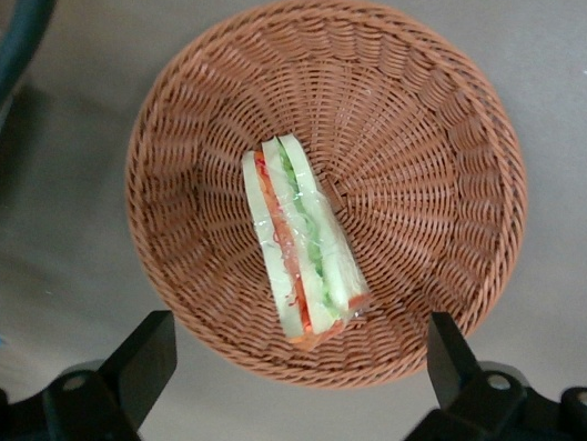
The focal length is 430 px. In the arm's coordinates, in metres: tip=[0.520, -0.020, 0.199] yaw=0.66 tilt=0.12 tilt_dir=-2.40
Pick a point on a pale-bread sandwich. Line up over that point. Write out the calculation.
Pale-bread sandwich: at (302, 242)
Spot straight below the gripper: (341, 221)
Gap right in the picture ~ -0.023 m
Gap up in the picture ~ -0.006 m
Picture right, in the arm's axes = (cos(yaw), sin(yaw)) = (cos(0.66), sin(0.66)) = (0.790, 0.613)
Picture up, in the arm's axes = (-sin(yaw), cos(yaw)) = (-0.613, 0.790)
Move = gap right * picture right + gap up * picture up = -0.023 * (0.790, 0.613) + (-0.006) * (-0.613, 0.790) = (-0.014, -0.019) m
Goal = tip + move = (0.520, -0.020) + (-0.014, -0.019) = (0.506, -0.039) m
Length of the move = sqrt((-0.014)**2 + (-0.019)**2) = 0.024 m
Lined up before the move (within 0.02 m)? 0.024 >= 0.02, so no
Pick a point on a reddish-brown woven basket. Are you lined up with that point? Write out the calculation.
Reddish-brown woven basket: at (423, 130)
Spot straight below the gripper: (341, 221)
Gap right in the picture ~ 0.058 m
Gap up in the picture ~ 0.059 m
Picture right, in the arm's axes = (cos(yaw), sin(yaw)) = (cos(0.66), sin(0.66)) = (0.790, 0.613)
Picture up, in the arm's axes = (-sin(yaw), cos(yaw)) = (-0.613, 0.790)
Move = gap right * picture right + gap up * picture up = 0.058 * (0.790, 0.613) + 0.059 * (-0.613, 0.790) = (0.010, 0.082) m
Goal = tip + move = (0.520, -0.020) + (0.010, 0.082) = (0.530, 0.062) m
Length of the move = sqrt(0.010**2 + 0.082**2) = 0.083 m
Lined up (within 0.02 m)? 0.083 >= 0.02, so no
